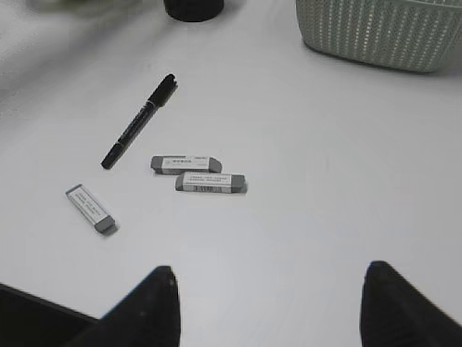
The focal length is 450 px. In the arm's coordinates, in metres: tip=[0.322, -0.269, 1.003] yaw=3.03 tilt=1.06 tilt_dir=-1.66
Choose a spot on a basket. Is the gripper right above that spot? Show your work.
Basket: pixel (403, 34)
Going straight down, the gripper lands: below the picture
Offset right in the picture ≈ 0.134 m
Offset up in the picture ≈ 0.368 m
Picture right, in the arm's axes = (cos(yaw), sin(yaw)) = (cos(3.03), sin(3.03)) = (-0.994, 0.111)
Picture up, in the arm's axes = (-sin(yaw), cos(yaw)) = (-0.111, -0.994)
Move = offset right * picture right + offset up * picture up = 0.134 * (-0.994, 0.111) + 0.368 * (-0.111, -0.994) = (-0.174, -0.351) m
New position = tip + move = (0.322, -0.269) + (-0.174, -0.351) = (0.148, -0.620) m
Length of the move = sqrt((-0.174)^2 + (-0.351)^2) = 0.392 m
Lined up (within 0.02 m)? 0.392 >= 0.02, so no
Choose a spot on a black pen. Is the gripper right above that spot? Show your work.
Black pen: pixel (168, 85)
Going straight down, the gripper lands: below the picture
Offset right in the picture ≈ -0.113 m
Offset up in the picture ≈ 0.343 m
Picture right, in the arm's axes = (cos(yaw), sin(yaw)) = (cos(3.03), sin(3.03)) = (-0.994, 0.111)
Picture up, in the arm's axes = (-sin(yaw), cos(yaw)) = (-0.111, -0.994)
Move = offset right * picture right + offset up * picture up = -0.113 * (-0.994, 0.111) + 0.343 * (-0.111, -0.994) = (0.074, -0.353) m
New position = tip + move = (0.322, -0.269) + (0.074, -0.353) = (0.396, -0.622) m
Length of the move = sqrt(0.074^2 + (-0.353)^2) = 0.361 m
Lined up (within 0.02 m)? 0.361 >= 0.02, so no
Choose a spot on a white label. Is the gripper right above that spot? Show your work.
White label: pixel (79, 195)
Going straight down, the gripper lands: below the picture
Offset right in the picture ≈ -0.174 m
Offset up in the picture ≈ 0.198 m
Picture right, in the arm's axes = (cos(yaw), sin(yaw)) = (cos(3.03), sin(3.03)) = (-0.994, 0.111)
Picture up, in the arm's axes = (-sin(yaw), cos(yaw)) = (-0.111, -0.994)
Move = offset right * picture right + offset up * picture up = -0.174 * (-0.994, 0.111) + 0.198 * (-0.111, -0.994) = (0.151, -0.216) m
New position = tip + move = (0.322, -0.269) + (0.151, -0.216) = (0.473, -0.485) m
Length of the move = sqrt(0.151^2 + (-0.216)^2) = 0.264 m
Lined up (within 0.02 m)? 0.264 >= 0.02, so no
